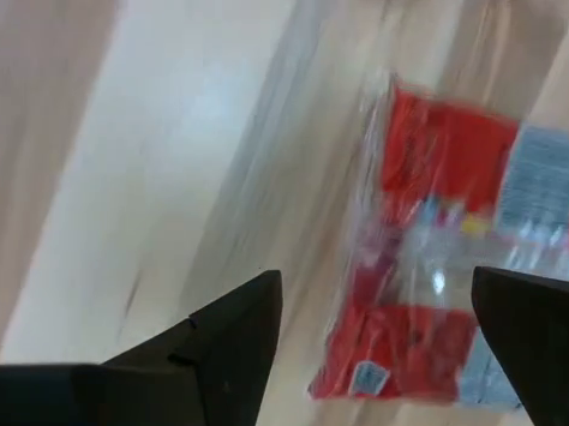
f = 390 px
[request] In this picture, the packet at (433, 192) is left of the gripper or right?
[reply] right
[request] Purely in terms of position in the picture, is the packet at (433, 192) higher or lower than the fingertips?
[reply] higher
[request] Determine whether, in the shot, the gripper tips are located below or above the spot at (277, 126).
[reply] below
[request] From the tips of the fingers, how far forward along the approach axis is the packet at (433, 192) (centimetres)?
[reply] 2.5 cm
